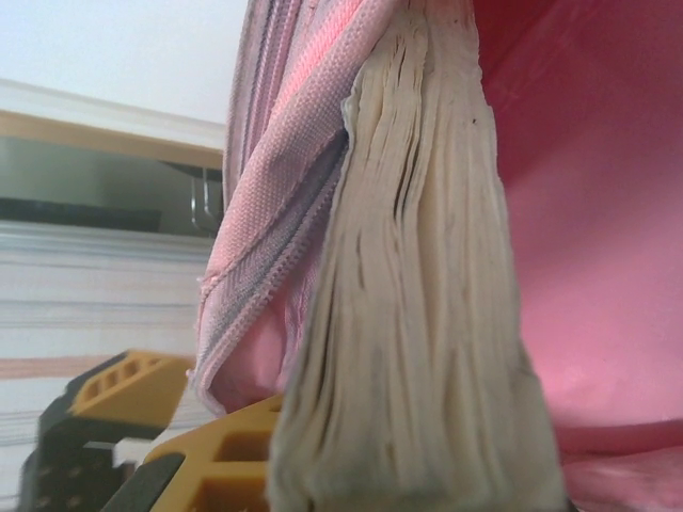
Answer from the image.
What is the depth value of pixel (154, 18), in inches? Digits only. 20.4
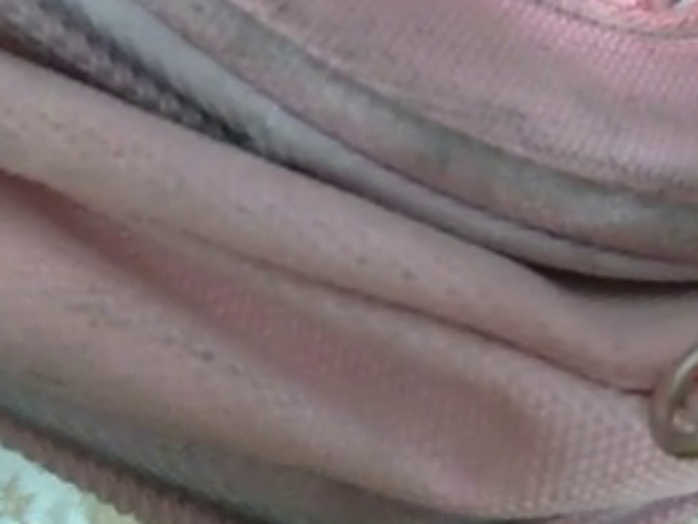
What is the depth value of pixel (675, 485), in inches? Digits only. 2.8
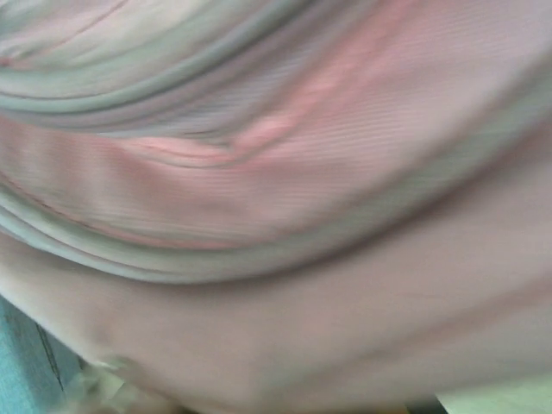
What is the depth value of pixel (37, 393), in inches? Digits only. 6.5
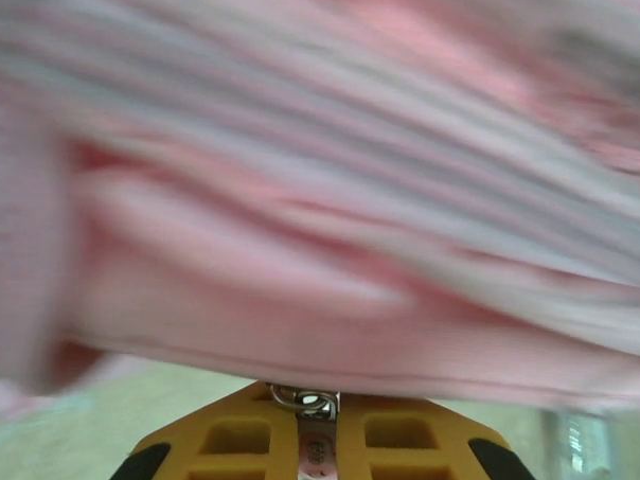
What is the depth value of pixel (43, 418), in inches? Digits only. 5.4
